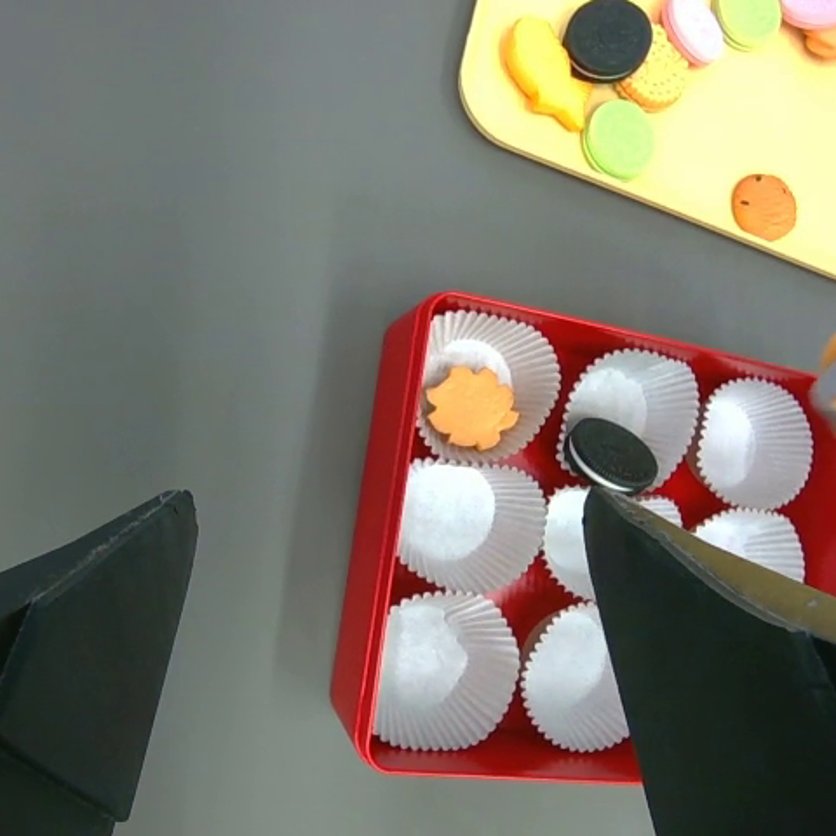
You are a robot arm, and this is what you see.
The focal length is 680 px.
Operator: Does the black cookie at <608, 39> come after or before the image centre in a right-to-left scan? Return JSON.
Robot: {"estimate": "before"}
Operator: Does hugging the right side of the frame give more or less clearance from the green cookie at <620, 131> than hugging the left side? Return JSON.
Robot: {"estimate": "less"}
